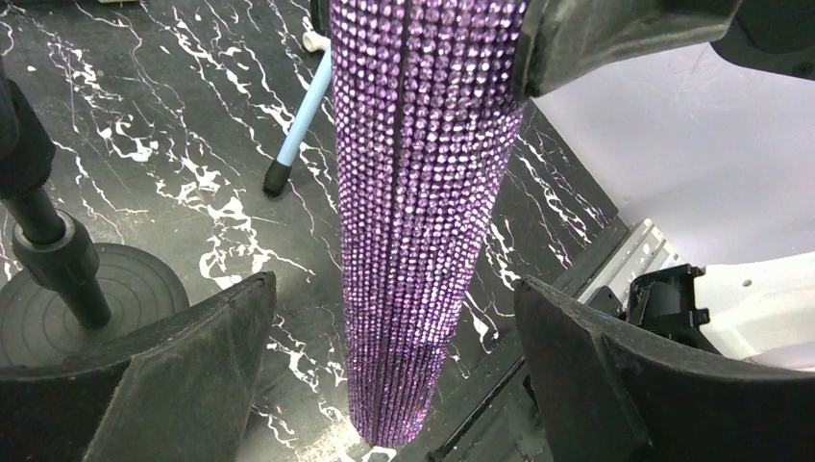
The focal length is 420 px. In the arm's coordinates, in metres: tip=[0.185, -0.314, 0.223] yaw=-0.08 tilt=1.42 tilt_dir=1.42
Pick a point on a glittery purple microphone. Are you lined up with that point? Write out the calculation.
Glittery purple microphone: at (429, 110)
Spot straight below the gripper: (270, 382)
Error right in the image ≈ -0.034 m, after correcting for the viewing angle (in raw pixels, the point is right of the landing spot)
Error up in the image ≈ -0.006 m, after correcting for the viewing angle (in raw pixels, the point is above the landing spot)
Image right, in the arm's axes = (cos(yaw), sin(yaw)) = (cos(-0.08), sin(-0.08)) = (0.997, -0.080)
Image up, in the arm's axes = (-sin(yaw), cos(yaw)) = (0.080, 0.997)
Move = error right * image right + error up * image up = -0.034 * (0.997, -0.080) + (-0.006) * (0.080, 0.997) = (-0.034, -0.003) m
Target = tip + move = (0.185, -0.314) + (-0.034, -0.003) = (0.151, -0.317) m
Distance to move = sqrt((-0.034)^2 + (-0.003)^2) = 0.034 m
Lined up (within 0.02 m)? 0.034 >= 0.02, so no
